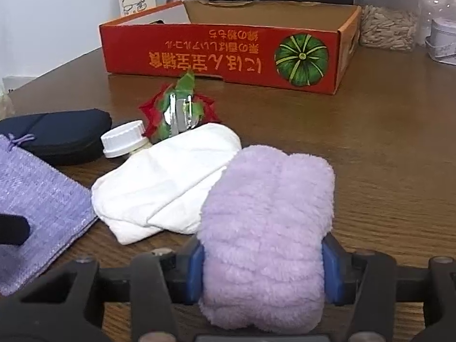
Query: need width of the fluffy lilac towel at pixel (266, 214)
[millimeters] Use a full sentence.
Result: The fluffy lilac towel at pixel (266, 214) is approximately 42 millimeters in width.
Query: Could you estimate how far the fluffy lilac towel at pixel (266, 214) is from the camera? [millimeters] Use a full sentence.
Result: From the viewpoint of this photo, the fluffy lilac towel at pixel (266, 214) is 122 millimeters away.
